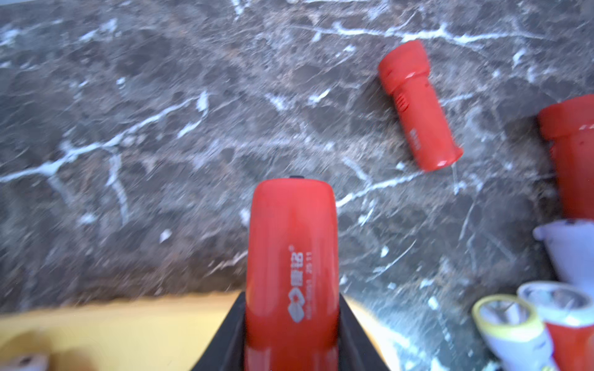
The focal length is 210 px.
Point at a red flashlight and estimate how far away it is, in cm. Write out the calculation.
Position in the image: (405, 67)
Opposite edges: (396, 48), (441, 167)
Span in the image = √((441 − 396)² + (167 − 48)²) = 127 px
Real span ≈ 12.0 cm
Depth = focal length × real span / span in the image = 210 × 12.0 / 127 = 19.8 cm
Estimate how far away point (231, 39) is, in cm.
24.8
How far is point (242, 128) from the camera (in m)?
0.233
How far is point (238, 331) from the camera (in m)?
0.067
